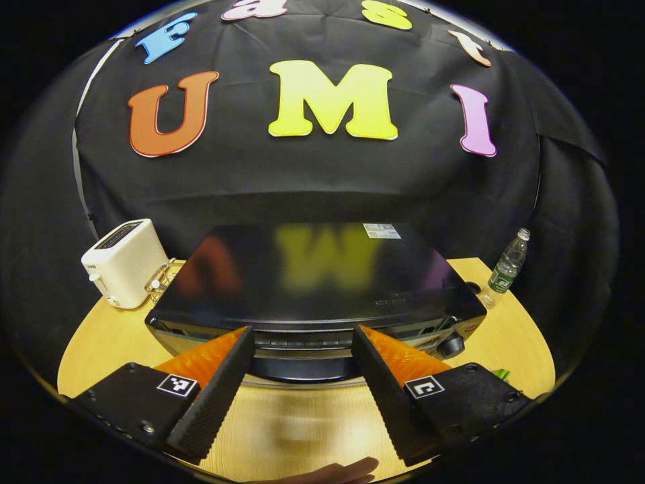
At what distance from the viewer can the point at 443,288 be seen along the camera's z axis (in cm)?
17.1

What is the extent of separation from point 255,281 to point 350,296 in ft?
0.266

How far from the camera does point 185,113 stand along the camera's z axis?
369 millimetres

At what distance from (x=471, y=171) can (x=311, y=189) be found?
0.487m

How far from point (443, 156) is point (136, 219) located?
915 mm

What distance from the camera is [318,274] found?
18.8cm

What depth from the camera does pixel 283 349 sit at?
0.442 ft

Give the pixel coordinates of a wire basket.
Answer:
(160, 286)

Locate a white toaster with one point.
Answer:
[123, 262]

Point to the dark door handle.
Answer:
(302, 366)

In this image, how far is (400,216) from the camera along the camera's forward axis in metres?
0.549

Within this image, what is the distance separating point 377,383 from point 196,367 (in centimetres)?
9.3

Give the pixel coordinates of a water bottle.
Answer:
[507, 266]

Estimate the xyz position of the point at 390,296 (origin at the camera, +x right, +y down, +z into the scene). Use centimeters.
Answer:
(5.6, 4.9, 16.4)

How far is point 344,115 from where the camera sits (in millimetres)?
433

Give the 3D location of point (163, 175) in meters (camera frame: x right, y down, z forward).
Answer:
(-0.419, -0.208, 0.431)

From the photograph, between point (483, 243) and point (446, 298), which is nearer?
point (446, 298)

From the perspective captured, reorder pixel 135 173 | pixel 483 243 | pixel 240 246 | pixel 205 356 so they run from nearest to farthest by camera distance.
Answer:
pixel 205 356 → pixel 240 246 → pixel 135 173 → pixel 483 243

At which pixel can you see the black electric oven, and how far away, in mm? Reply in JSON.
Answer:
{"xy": [312, 282], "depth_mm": 178}

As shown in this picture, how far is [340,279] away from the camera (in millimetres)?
183

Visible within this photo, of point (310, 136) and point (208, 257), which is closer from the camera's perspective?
point (208, 257)

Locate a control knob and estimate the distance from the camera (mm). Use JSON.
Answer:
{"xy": [451, 345], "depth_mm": 156}

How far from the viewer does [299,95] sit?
1.310 feet
